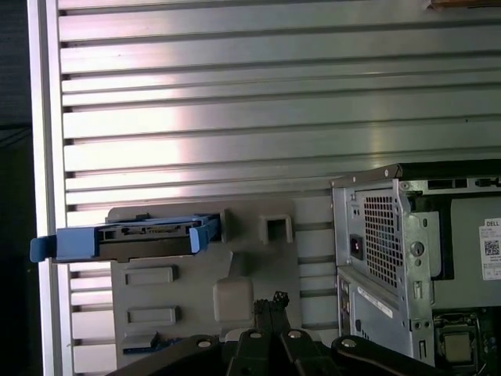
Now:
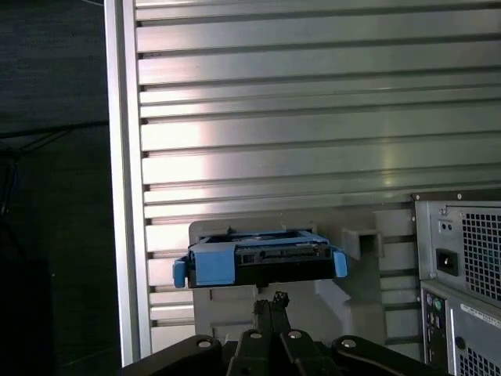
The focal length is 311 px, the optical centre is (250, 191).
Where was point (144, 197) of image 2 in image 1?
[66, 184]
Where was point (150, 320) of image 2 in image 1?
[71, 306]
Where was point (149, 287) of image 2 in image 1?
[70, 272]
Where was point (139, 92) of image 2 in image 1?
[62, 81]
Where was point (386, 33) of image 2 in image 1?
[307, 21]
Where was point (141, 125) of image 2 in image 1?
[63, 113]
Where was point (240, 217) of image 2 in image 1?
[160, 203]
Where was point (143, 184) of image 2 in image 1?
[65, 171]
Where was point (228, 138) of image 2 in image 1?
[152, 125]
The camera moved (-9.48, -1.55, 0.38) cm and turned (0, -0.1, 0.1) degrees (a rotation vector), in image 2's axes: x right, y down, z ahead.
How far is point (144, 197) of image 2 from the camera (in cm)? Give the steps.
Match in image 1: (66, 184)
Lens distortion: small
Without the rotation = (66, 184) rotated by (0, 0.1, -0.1) degrees = (67, 184)
Parallax in x = 67 - 144 = -77 px
Pixels from centre = 67 - 250 = -183 px
Depth = (focal length * move right - pixels from centre * move ahead) / parallax = (311 * (-9.48) - (-183) * 0.38) / (-77) = (-2948.28 - (-69.54)) / (-77) = -2878.74 / (-77) = 37.4 cm
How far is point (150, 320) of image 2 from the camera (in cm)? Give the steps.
Match in image 1: (71, 306)
Lens distortion: small
Without the rotation = (71, 306) rotated by (0, 0.1, -0.1) degrees = (72, 306)
Parallax in x = 72 - 150 = -78 px
Pixels from centre = 72 - 250 = -178 px
Depth = (focal length * move right - pixels from centre * move ahead) / parallax = (311 * (-9.48) - (-178) * 0.38) / (-78) = (-2948.28 - (-67.64)) / (-78) = -2880.64 / (-78) = 36.9 cm
